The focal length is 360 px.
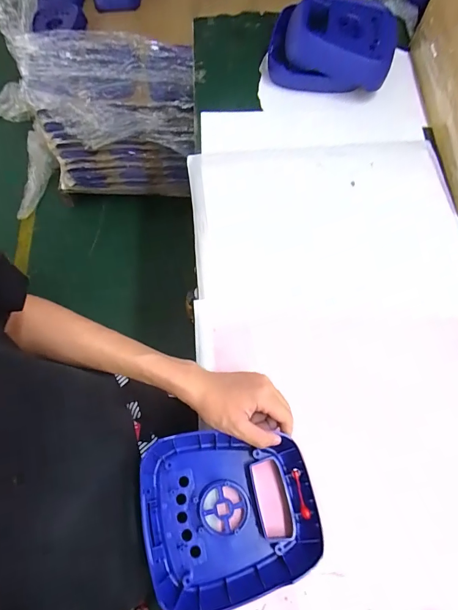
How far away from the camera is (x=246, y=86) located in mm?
681

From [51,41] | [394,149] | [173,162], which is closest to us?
[394,149]

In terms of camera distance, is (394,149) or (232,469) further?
(394,149)

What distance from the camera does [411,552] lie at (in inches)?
15.97

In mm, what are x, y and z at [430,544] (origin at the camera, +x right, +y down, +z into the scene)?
(228, 273, 411)

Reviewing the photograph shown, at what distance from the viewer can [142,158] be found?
126.1 cm

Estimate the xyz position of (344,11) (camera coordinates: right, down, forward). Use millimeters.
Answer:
(204, -522, 690)

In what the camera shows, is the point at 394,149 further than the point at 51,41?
No

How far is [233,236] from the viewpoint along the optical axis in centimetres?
55.9

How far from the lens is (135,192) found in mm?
1404

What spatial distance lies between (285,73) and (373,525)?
719 millimetres

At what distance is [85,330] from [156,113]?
0.929 meters

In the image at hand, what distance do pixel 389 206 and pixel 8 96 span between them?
179.6 centimetres

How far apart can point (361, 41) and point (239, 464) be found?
2.299 ft

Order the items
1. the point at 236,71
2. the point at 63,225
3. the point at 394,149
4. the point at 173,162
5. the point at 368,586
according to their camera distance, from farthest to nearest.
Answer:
the point at 63,225 > the point at 173,162 > the point at 236,71 > the point at 394,149 > the point at 368,586

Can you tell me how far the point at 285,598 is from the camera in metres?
0.371

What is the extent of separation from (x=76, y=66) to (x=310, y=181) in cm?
88.3

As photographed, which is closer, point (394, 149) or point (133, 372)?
point (133, 372)

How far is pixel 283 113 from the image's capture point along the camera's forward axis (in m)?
0.685

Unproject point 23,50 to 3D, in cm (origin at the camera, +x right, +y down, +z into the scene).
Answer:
(-59.9, -73.5, 105.1)

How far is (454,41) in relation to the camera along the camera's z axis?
0.629m

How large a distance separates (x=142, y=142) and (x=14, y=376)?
1.121 meters

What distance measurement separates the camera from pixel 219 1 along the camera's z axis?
4.698ft
